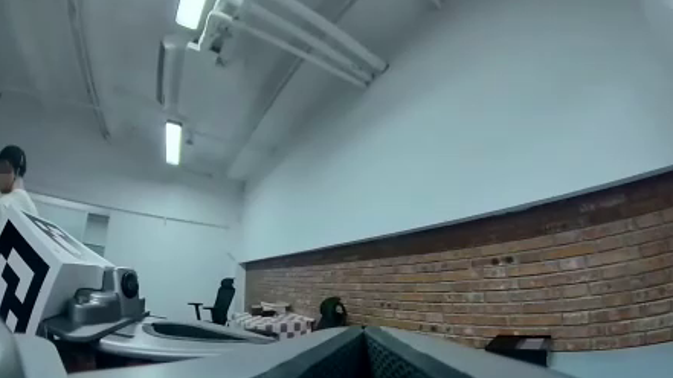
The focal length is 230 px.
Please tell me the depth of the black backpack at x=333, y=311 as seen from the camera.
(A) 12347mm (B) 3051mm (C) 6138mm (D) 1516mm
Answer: D
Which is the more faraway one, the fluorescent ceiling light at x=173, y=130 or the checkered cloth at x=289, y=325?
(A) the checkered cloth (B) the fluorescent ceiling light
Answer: B
